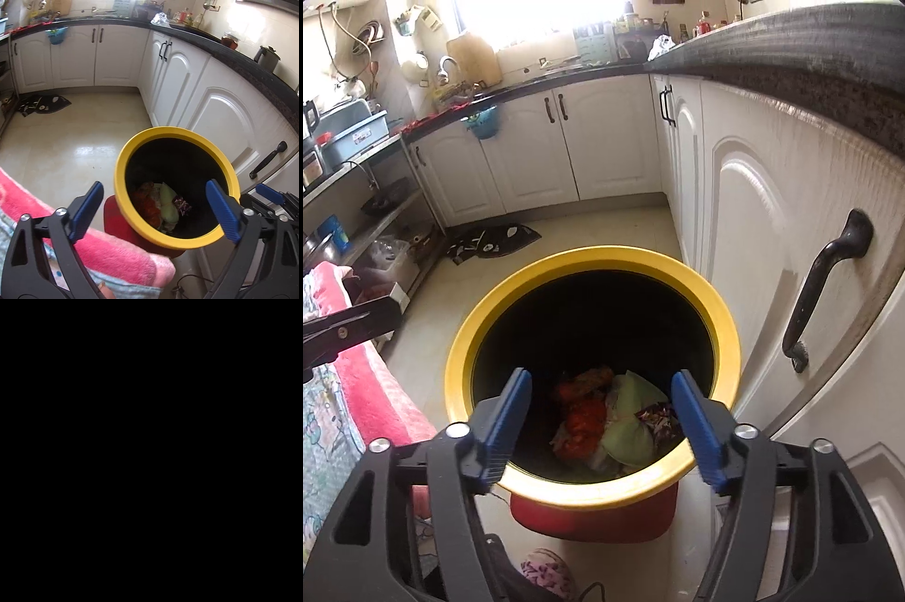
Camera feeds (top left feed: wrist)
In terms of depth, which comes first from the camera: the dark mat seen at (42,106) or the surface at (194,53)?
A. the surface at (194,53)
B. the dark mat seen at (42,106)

A

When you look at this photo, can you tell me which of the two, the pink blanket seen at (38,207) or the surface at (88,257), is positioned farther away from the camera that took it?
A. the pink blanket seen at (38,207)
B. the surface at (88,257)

A

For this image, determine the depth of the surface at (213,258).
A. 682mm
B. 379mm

B

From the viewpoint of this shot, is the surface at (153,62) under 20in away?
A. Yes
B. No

B

